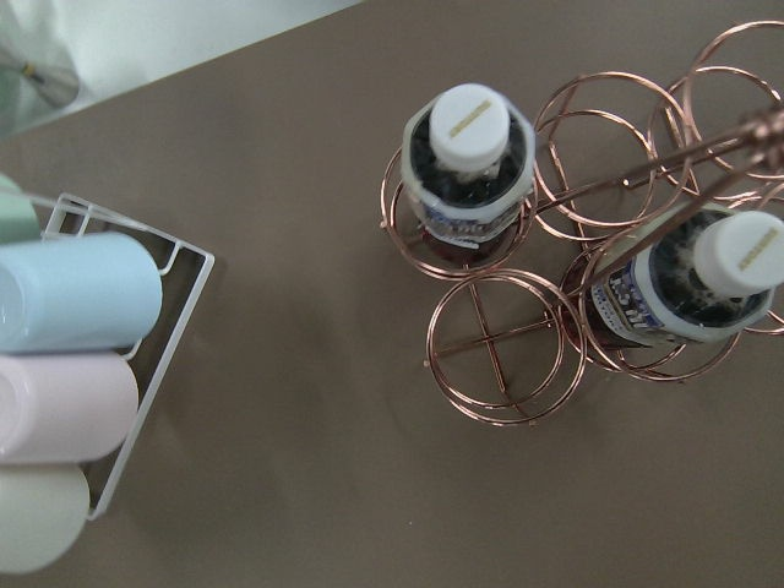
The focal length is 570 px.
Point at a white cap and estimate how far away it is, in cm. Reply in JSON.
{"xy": [469, 116], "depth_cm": 21.9}
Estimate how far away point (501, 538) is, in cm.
41.9
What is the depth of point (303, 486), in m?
0.432
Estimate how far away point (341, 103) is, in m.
0.439
